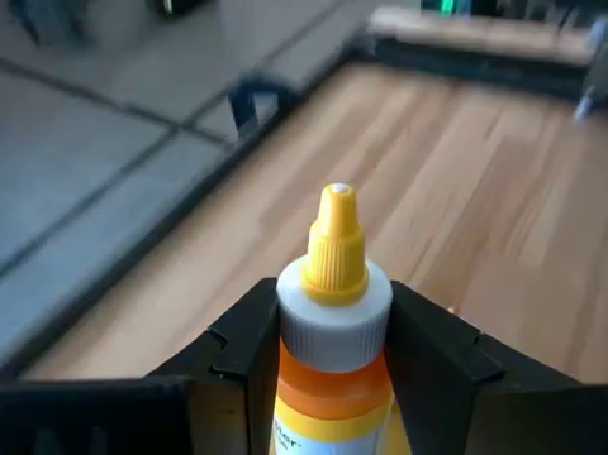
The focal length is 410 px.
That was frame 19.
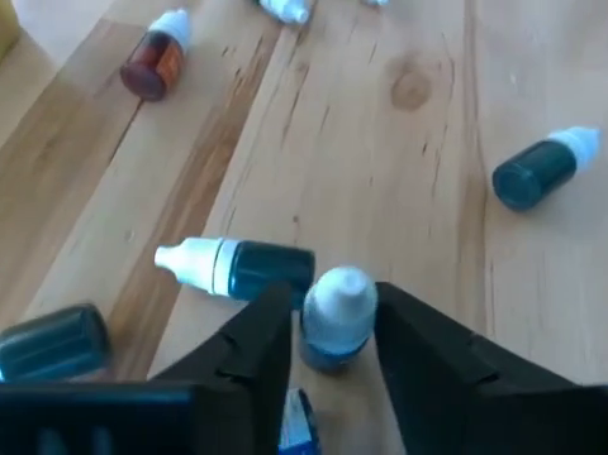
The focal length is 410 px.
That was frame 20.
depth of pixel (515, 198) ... 0.151 m.
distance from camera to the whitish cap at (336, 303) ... 0.088 m.
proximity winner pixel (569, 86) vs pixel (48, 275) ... Pixel (48, 275).
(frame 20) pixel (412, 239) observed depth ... 0.147 m.
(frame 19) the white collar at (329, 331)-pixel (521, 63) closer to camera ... The white collar at (329, 331).
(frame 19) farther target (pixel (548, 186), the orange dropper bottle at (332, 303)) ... Pixel (548, 186).
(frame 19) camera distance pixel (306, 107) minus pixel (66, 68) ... -2.341 m.
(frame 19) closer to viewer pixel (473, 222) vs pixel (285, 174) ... Pixel (473, 222).
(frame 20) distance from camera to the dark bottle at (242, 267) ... 0.123 m.
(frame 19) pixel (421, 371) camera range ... 0.080 m.
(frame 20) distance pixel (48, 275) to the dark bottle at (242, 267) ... 0.066 m.
